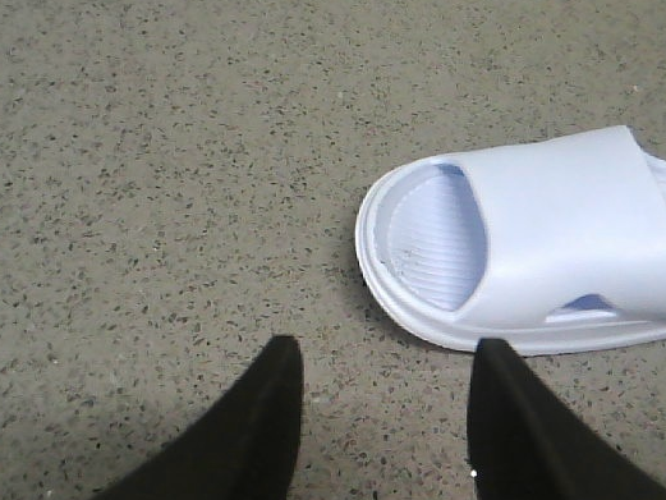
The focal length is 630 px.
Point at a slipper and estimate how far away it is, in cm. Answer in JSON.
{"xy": [572, 243], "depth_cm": 24.6}
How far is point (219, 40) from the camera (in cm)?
33.9
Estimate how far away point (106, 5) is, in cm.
33.7
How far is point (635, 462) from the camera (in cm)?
25.2
